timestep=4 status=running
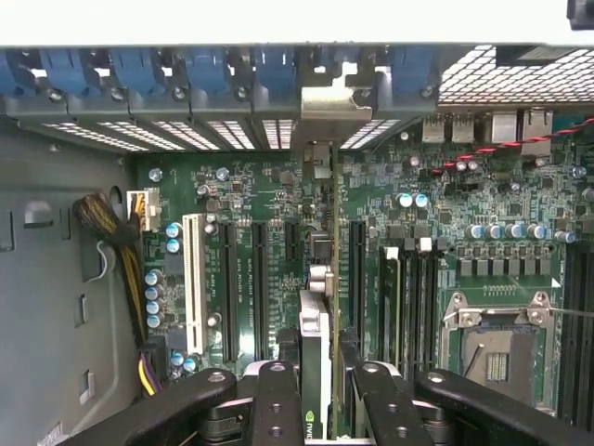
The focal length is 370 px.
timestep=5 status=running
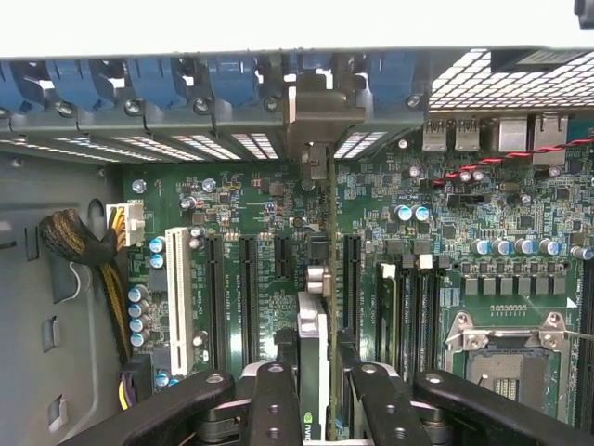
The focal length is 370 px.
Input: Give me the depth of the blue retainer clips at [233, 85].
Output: approx. 3.7 inches
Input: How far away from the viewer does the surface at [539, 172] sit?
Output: approx. 8.2 inches
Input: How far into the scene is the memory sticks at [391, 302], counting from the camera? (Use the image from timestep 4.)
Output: approx. 9.2 inches
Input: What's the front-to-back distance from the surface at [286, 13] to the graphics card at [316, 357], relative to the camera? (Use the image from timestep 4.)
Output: approx. 2.1 inches
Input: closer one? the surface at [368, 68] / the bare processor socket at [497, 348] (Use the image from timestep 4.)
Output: the surface at [368, 68]
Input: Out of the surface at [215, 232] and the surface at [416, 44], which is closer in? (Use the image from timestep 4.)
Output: the surface at [416, 44]
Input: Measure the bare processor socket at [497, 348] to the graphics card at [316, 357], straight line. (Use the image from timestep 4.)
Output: approx. 6.7 inches
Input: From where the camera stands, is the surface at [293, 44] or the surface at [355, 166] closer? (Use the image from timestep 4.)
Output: the surface at [293, 44]
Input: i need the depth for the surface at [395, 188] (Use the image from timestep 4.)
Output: approx. 9.1 inches
